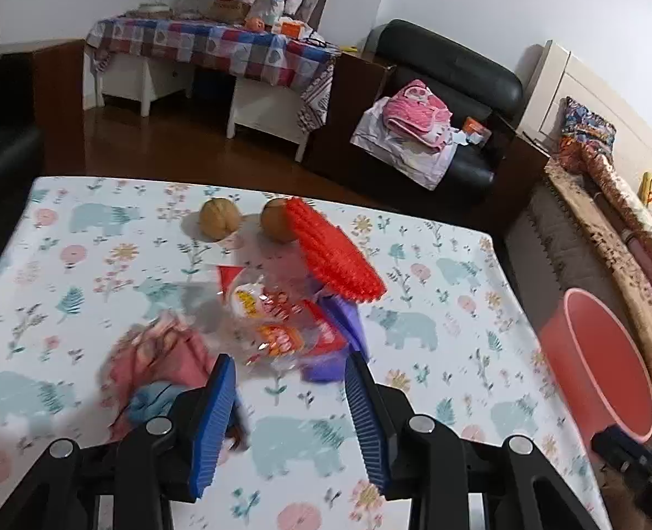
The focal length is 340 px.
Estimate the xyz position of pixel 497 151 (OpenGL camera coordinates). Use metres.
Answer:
(0.731, 0.479, -1.244)

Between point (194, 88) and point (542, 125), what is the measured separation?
2.03 meters

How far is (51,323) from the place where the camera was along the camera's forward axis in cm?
16.6

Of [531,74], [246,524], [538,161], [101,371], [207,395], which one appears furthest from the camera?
[531,74]

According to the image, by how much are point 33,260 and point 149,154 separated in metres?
1.27

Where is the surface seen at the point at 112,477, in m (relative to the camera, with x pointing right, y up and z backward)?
(-0.048, -0.049, -0.055)

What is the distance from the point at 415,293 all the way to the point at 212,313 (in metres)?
0.18

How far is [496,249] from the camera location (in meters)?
1.38

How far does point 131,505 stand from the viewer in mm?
45

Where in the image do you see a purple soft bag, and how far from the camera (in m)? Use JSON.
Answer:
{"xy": [351, 324], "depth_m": 0.216}

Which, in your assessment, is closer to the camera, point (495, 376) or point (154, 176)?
point (495, 376)

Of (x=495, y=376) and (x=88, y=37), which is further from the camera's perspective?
(x=88, y=37)

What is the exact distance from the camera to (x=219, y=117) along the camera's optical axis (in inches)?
65.03

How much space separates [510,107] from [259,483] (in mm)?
1912

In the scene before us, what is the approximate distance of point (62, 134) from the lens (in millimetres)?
687

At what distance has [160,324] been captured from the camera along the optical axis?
168mm

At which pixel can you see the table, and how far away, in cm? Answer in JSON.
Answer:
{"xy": [37, 257], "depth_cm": 19.4}

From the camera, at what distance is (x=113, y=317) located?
0.621 ft

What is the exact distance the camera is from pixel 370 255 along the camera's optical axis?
321 millimetres

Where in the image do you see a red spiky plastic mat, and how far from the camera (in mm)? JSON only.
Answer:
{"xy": [338, 257], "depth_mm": 225}
